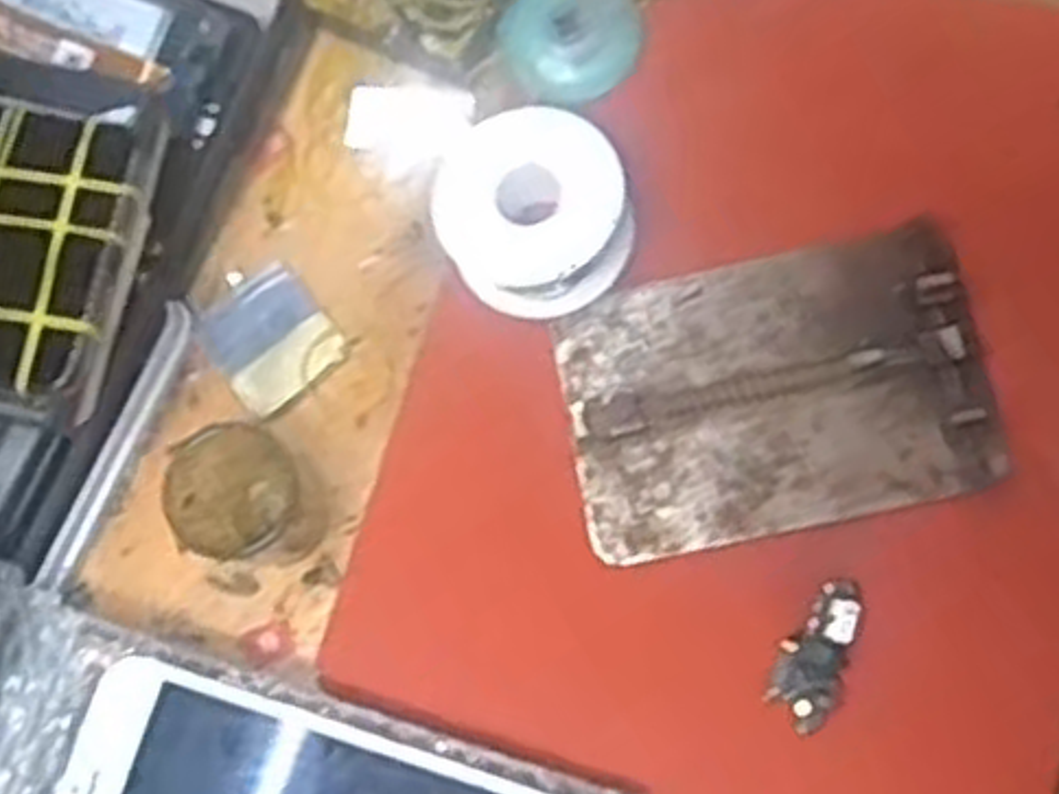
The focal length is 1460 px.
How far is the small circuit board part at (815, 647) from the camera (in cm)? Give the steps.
Opposite edges: (849, 579), (798, 733)
True size ≈ 4.5 cm
Apparent size = √((849 − 798)² + (733 − 579)²) = 162 px
Distance from the camera = focal length × true size ÷ apparent size = 1460 × 4.5 ÷ 162 = 40.6 cm
